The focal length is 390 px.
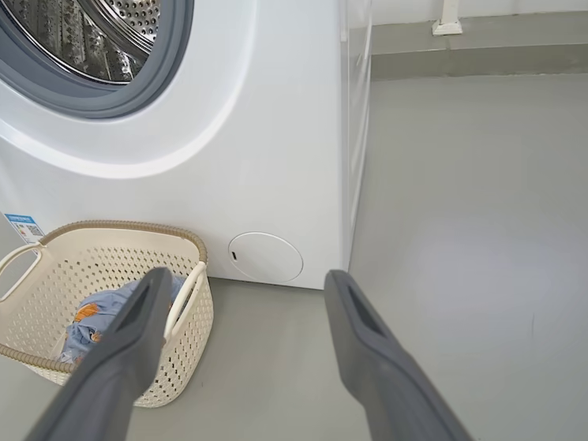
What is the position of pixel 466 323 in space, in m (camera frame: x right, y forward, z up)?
(0.208, 0.515, -0.126)

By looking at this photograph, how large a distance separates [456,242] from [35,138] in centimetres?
61.3

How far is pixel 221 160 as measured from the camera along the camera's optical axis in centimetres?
42.3

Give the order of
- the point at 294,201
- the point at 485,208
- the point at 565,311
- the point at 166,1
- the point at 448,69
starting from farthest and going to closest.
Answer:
1. the point at 448,69
2. the point at 485,208
3. the point at 565,311
4. the point at 294,201
5. the point at 166,1

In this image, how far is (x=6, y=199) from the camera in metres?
0.554

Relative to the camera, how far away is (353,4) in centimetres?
35.1

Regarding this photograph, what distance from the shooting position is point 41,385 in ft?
1.615

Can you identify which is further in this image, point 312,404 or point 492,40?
point 492,40

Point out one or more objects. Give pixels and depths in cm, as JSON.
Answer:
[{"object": "basket", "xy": [31, 319], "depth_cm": 49.3}, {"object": "clothes", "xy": [91, 319], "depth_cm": 44.4}]

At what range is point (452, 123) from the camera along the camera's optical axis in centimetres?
87.0

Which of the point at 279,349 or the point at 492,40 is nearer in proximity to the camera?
the point at 279,349

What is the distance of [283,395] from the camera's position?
462 mm

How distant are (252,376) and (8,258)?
360mm

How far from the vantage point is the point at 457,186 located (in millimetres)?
715

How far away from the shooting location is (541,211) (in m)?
0.650

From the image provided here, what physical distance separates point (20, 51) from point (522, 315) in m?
0.696

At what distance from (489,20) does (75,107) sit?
1.107m

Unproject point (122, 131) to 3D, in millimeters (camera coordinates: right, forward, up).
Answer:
(-205, 444, 108)
